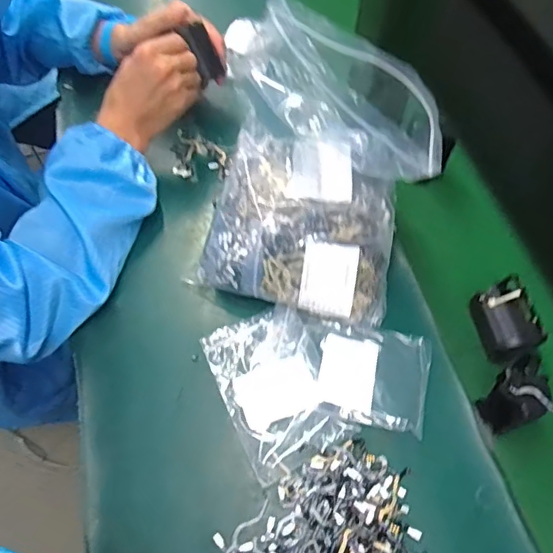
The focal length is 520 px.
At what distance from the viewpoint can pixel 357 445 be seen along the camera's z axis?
17.28 inches

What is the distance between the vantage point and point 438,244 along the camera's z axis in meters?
0.576

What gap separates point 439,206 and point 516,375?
9.71 inches

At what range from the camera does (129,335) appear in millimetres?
504

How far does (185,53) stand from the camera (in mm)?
559

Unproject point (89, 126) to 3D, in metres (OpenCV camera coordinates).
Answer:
(-0.189, -0.152, 0.524)

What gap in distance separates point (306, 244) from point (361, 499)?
21.6 cm

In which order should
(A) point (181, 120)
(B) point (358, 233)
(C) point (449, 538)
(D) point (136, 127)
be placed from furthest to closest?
(A) point (181, 120) → (D) point (136, 127) → (B) point (358, 233) → (C) point (449, 538)

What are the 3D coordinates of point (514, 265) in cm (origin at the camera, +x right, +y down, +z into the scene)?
(26.0, -1.2, 56.6)

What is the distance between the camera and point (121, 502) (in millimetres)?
430

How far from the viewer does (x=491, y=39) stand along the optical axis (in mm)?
775

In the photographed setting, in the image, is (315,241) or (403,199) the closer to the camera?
(315,241)

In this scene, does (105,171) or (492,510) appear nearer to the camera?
(492,510)

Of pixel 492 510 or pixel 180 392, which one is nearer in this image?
pixel 492 510

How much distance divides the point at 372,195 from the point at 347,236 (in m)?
0.059

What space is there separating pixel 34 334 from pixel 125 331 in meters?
0.082

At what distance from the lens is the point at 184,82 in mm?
555

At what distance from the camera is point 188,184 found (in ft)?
1.995

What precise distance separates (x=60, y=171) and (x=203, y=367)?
9.28 inches

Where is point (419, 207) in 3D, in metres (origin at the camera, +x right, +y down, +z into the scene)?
(0.166, -0.079, 0.597)

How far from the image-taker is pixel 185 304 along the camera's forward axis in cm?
51.9

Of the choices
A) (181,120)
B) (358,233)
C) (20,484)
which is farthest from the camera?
(20,484)

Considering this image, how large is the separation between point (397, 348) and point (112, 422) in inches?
10.70
